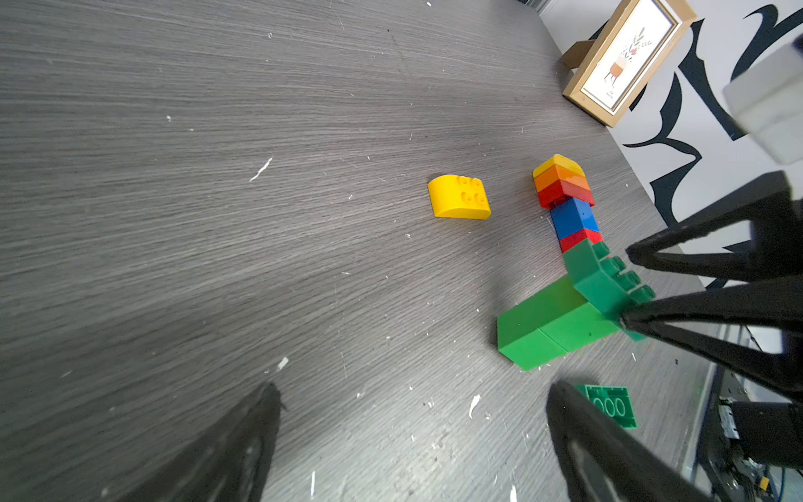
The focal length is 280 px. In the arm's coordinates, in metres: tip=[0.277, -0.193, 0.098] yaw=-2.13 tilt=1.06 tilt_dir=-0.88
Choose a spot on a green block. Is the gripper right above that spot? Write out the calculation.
Green block: at (603, 283)
Spot straight below the gripper: (339, 403)
Gap right in the image: about 0.123 m
Gap up in the image: about 0.057 m
Image right, in the arm's axes = (cos(yaw), sin(yaw)) = (cos(-2.13), sin(-2.13)) = (-0.531, -0.848)
Image up, in the arm's axes = (-sin(yaw), cos(yaw)) = (0.848, -0.531)
Move = gap right * image right + gap up * image up = 0.123 * (-0.531, -0.848) + 0.057 * (0.848, -0.531) = (-0.017, -0.135) m
New position = tip + move = (0.277, -0.193) + (-0.017, -0.135) = (0.260, -0.328) m
Length of the move = sqrt((-0.017)^2 + (-0.135)^2) = 0.136 m
Lined up (within 0.02 m)? 0.136 >= 0.02, so no
